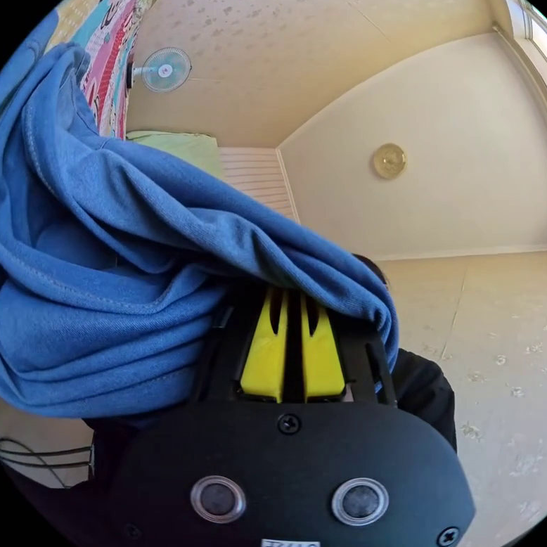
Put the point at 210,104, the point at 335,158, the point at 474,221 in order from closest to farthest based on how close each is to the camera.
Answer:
the point at 474,221, the point at 210,104, the point at 335,158

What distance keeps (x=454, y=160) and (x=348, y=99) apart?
146.1 centimetres

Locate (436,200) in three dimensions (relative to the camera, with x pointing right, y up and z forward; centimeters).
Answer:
(159.0, 73.6, 143.4)

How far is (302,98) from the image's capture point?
5.912 feet

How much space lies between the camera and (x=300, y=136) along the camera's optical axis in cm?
256.5

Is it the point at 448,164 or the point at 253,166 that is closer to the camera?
the point at 448,164

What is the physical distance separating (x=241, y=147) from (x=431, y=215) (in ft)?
8.935

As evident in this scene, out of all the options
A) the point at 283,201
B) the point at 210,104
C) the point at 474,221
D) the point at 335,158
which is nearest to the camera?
the point at 474,221

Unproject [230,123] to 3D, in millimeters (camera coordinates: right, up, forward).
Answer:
(-604, 1902, 2089)

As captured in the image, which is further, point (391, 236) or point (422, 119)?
point (391, 236)

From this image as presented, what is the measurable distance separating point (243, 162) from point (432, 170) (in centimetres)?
246.1

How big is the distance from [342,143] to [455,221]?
1.636 meters

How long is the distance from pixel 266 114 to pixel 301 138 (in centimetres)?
73.4

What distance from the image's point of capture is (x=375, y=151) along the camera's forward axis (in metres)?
1.775

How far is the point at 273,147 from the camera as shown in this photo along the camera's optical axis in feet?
9.706

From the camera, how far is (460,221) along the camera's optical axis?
129.3 centimetres

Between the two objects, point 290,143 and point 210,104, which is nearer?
point 210,104

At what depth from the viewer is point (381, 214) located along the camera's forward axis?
203.4 centimetres

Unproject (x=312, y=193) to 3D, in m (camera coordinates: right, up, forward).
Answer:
(0.577, 1.224, 2.837)

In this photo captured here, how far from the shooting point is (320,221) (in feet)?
9.533

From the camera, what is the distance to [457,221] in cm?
132.4

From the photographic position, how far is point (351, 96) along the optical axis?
1.672 meters

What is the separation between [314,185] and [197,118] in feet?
6.072
